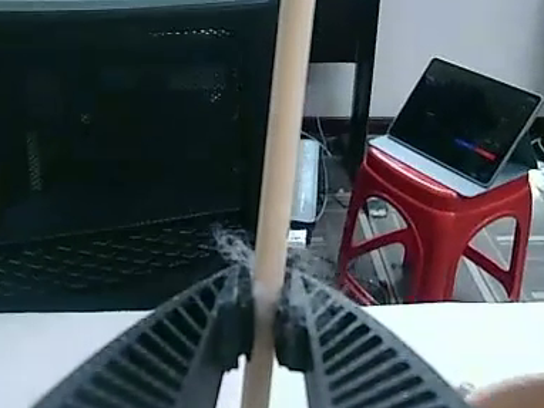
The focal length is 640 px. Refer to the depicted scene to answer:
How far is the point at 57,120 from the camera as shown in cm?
48.0

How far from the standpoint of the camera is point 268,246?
0.131 meters

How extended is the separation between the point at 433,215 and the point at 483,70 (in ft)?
3.634

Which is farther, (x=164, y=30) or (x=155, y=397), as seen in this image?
(x=164, y=30)

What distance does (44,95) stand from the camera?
456 millimetres

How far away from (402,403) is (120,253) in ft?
1.878

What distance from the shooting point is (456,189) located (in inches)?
43.06

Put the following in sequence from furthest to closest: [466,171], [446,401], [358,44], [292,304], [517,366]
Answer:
1. [358,44]
2. [466,171]
3. [517,366]
4. [292,304]
5. [446,401]

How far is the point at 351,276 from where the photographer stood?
4.470ft

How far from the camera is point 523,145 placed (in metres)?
1.147

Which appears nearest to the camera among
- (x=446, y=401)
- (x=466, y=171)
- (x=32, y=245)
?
(x=446, y=401)

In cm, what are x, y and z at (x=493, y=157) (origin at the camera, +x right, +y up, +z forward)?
(38.7, 8.2, 111.0)

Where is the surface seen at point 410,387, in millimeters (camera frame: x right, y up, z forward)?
(21, -27, 96)

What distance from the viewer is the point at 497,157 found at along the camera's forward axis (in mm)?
1106

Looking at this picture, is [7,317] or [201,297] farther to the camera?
[7,317]

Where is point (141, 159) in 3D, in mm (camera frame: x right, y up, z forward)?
(-109, 37, 542)

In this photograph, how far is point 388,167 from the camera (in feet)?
3.853

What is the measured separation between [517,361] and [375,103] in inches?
70.16

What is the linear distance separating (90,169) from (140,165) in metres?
0.041

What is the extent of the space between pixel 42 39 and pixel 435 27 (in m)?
1.758

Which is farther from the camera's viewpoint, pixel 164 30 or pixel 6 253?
pixel 6 253

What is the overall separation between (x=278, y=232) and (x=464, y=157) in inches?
42.32

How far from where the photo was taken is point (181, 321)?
0.378ft
